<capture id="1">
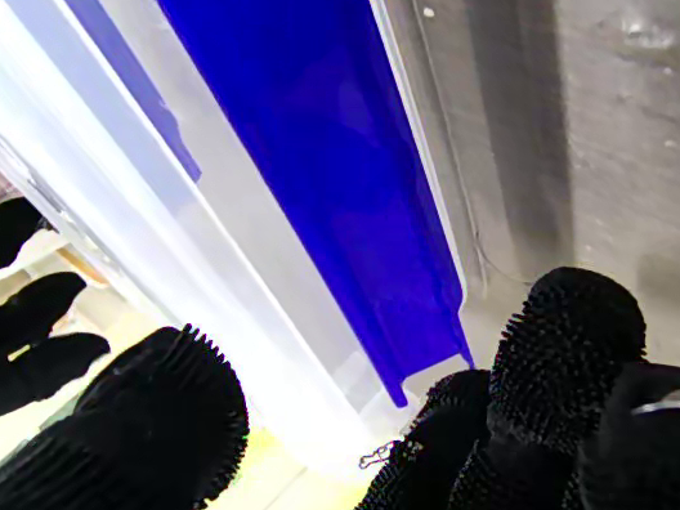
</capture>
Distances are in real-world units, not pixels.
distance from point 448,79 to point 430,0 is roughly 0.7in
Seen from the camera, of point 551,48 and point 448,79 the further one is point 448,79.
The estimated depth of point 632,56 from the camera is 4.3in.
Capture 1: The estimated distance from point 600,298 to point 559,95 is 2.0in.
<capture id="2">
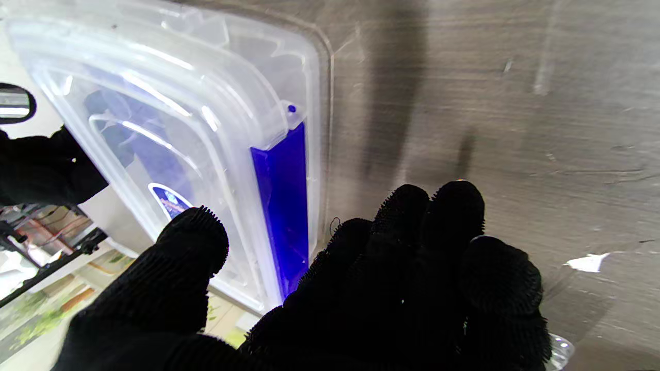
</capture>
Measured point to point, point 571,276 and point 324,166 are 6.1in apart.
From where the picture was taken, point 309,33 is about 5.2in away.
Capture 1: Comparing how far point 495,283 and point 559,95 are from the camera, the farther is point 495,283.
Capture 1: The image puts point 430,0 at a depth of 5.5in.
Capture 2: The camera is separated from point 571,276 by 6.0in.
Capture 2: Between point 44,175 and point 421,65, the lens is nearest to point 421,65.
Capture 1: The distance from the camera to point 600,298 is 3.6in.
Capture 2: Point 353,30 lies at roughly 4.8in from the camera.
